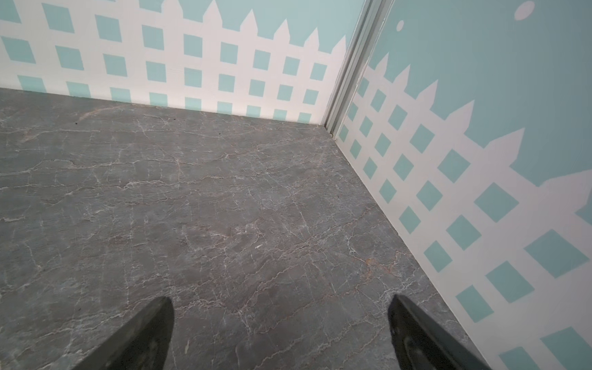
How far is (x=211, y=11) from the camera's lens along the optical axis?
1.171ft

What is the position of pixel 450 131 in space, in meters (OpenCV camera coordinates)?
(0.199, -0.065, 0.311)

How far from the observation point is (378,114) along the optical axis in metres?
0.429

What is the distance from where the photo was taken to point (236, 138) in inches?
14.71

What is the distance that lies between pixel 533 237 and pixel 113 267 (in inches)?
15.28

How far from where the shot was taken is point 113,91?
0.380 m

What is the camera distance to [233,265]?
0.715 feet

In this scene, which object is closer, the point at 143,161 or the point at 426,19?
the point at 143,161

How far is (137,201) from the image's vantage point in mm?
235

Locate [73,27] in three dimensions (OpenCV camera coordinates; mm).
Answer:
(-331, -219, 315)

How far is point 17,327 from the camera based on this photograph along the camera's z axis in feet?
0.462

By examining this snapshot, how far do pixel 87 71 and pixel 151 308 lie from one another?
0.450 meters

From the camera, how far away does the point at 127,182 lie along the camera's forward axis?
9.73 inches

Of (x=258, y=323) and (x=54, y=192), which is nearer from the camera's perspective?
(x=258, y=323)

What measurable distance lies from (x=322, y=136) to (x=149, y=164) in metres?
0.307

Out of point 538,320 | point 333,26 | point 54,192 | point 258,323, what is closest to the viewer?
point 258,323

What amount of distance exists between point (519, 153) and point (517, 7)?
0.463 feet

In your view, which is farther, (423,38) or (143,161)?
(423,38)

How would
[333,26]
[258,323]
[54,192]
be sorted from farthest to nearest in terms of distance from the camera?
[333,26]
[54,192]
[258,323]

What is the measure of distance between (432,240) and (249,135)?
31.5 centimetres

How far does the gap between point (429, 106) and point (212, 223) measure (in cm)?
32.8

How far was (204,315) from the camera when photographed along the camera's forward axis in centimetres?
18.0

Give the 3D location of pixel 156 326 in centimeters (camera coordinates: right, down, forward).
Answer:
(-5.0, 4.8, 7.9)
